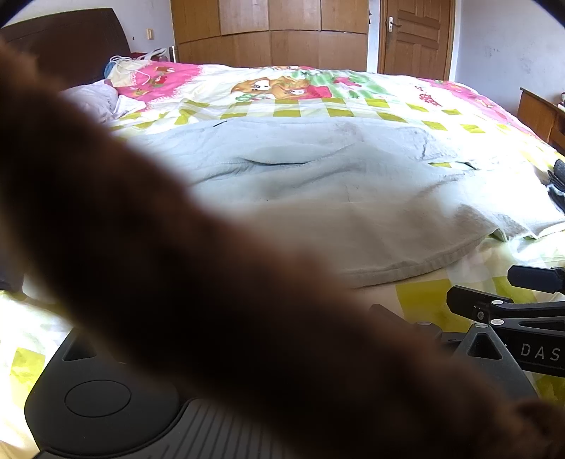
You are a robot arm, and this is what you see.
Question: Is pixel 410,69 less than 1 meter out from the lens?
Answer: no

Question: How much is the distance from pixel 266,69 to pixel 276,35 (metres)?
Answer: about 1.25 meters

Question: How far away from the viewer does pixel 276,35 sit (metres)?
Answer: about 1.71 meters

